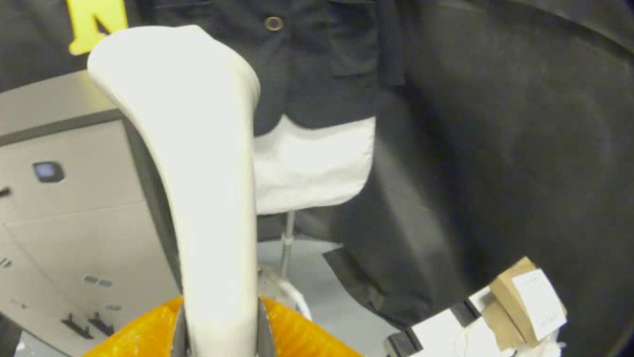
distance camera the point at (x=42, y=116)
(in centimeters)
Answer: Roughly 27.3 centimeters from the viewpoint.
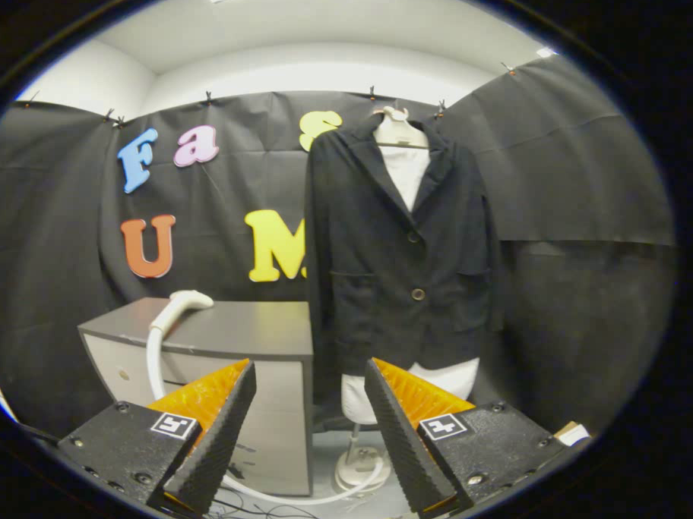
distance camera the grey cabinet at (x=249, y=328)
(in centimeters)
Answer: Roughly 43.7 centimeters from the viewpoint.
